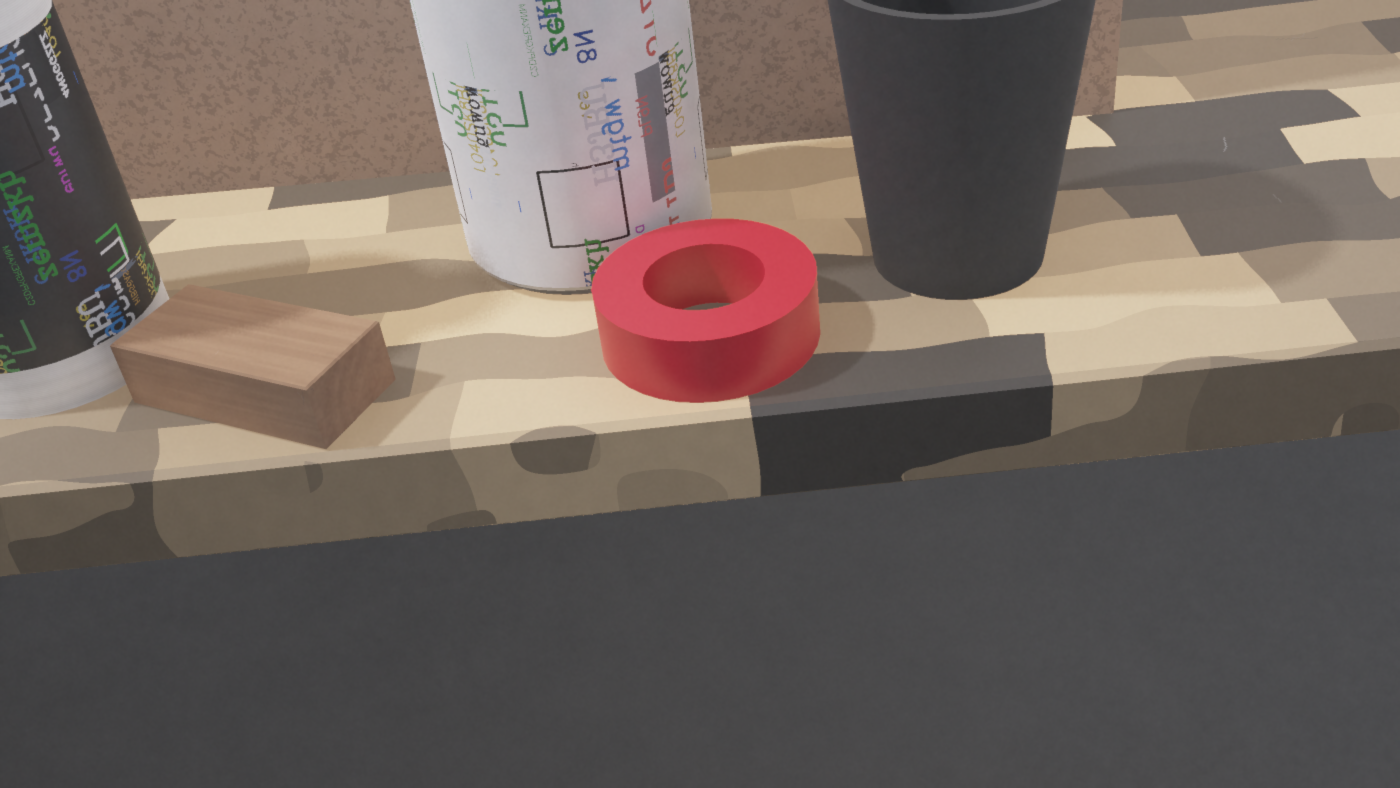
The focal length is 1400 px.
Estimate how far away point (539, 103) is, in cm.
35.8
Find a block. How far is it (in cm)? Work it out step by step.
Location: (256, 364)
Edges: (119, 338), (383, 391)
Apparent span = sqrt((383 - 119)^2 + (391 - 338)^2) = 269 px
Real span: about 7.0 cm
Depth = focal length * real span / apparent span = 1400 * 7.0 / 269 = 36.4 cm
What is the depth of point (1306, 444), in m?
1.264
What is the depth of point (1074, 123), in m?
0.449
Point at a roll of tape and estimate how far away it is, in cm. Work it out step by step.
Location: (710, 339)
Edges: (598, 329), (817, 292)
Apparent span = sqrt((817 - 598)^2 + (329 - 292)^2) = 222 px
Real span: about 5.6 cm
Depth = focal length * real span / apparent span = 1400 * 5.6 / 222 = 35.3 cm
